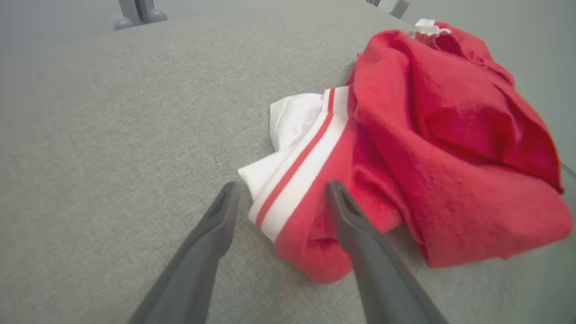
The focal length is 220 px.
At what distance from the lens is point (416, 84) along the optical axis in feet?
0.49

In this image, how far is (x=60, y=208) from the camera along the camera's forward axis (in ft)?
0.37

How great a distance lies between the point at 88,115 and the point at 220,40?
0.16 metres

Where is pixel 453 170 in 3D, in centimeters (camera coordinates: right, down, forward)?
(8.6, -0.1, 11.2)

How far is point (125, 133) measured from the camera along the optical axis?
148 mm

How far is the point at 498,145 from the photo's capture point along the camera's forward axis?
5.87 inches

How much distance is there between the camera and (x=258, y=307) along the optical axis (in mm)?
115

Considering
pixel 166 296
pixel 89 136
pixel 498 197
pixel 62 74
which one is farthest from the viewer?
pixel 62 74

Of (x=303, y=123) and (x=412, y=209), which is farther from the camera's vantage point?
(x=303, y=123)

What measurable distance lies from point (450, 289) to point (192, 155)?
214mm

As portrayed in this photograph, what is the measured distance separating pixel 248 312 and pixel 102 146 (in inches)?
5.35

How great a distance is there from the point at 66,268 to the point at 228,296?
7.9 centimetres

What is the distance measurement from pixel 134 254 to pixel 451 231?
0.17m

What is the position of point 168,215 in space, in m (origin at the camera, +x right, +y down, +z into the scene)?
(-0.069, 0.025, 0.126)

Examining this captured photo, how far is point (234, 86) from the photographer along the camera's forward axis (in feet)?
0.67

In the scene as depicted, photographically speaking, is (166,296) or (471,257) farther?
(471,257)

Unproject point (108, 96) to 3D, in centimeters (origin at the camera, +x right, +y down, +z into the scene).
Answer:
(-13.7, -5.8, 16.4)

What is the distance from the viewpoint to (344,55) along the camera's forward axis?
301 millimetres

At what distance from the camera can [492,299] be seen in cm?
17.2

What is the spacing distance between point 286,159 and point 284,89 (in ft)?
0.41

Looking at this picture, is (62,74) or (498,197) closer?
(498,197)

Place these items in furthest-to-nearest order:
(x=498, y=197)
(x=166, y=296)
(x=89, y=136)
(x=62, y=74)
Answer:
(x=62, y=74) > (x=89, y=136) > (x=498, y=197) > (x=166, y=296)

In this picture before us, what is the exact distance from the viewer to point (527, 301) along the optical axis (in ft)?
0.60
